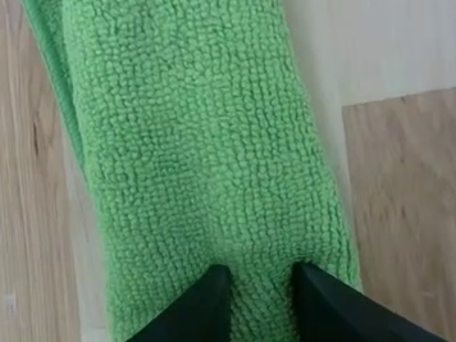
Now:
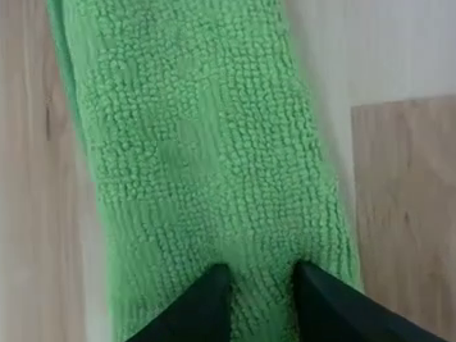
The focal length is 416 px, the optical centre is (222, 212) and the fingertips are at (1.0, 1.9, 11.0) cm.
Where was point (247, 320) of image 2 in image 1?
[248, 323]
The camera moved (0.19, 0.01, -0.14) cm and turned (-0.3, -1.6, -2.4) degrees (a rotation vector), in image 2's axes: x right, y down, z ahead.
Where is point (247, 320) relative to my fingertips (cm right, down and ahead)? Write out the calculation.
Match in image 1: (248, 323)
Lens distortion: small
Corrected for the turn = (248, 323) rotated by (0.3, 1.6, 2.4) degrees = (255, 322)
Shift in x = 255 - 247 = 8 px, too small to triangulate
Estimated depth ≈ 10.6 cm
Right of the camera = (x - centre x) × depth / focal length = (247 - 222) × 10.6 / 416 = 0.6 cm
Down from the camera = (y - centre y) × depth / focal length = (320 - 212) × 10.6 / 416 = 2.8 cm
From the fingertips = (right, down, depth) - fingertips = (0.6, 2.8, 10.6) - (1.0, 1.9, 11.0) = (-0.4, 0.9, -0.4) cm
Between the fingers? yes
